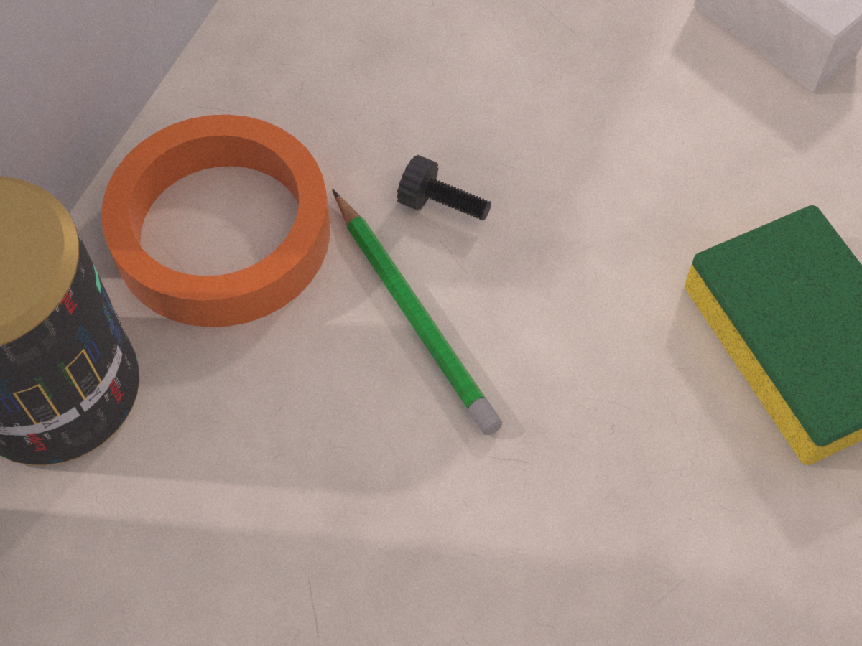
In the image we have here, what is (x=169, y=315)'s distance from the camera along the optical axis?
535 millimetres

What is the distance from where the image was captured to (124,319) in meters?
0.539

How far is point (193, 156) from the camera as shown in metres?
0.568

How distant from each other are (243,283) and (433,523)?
5.16 inches

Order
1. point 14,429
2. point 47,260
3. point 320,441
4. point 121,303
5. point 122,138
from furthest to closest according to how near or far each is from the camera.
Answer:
1. point 122,138
2. point 121,303
3. point 320,441
4. point 14,429
5. point 47,260

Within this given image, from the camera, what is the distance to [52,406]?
0.461m

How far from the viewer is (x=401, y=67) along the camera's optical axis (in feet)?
1.999

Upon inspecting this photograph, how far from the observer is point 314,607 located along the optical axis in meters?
0.476

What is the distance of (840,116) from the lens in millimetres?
593

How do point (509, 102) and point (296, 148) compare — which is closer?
point (296, 148)

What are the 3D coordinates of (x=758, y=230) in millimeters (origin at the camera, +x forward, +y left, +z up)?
(529, -144, 40)

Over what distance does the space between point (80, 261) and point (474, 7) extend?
28.4cm

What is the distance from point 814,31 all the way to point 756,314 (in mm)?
155

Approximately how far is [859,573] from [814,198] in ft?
0.597

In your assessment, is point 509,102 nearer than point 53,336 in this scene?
No

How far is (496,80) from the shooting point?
0.605 metres

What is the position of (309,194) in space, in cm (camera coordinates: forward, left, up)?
(54.2, 5.4, 5.8)
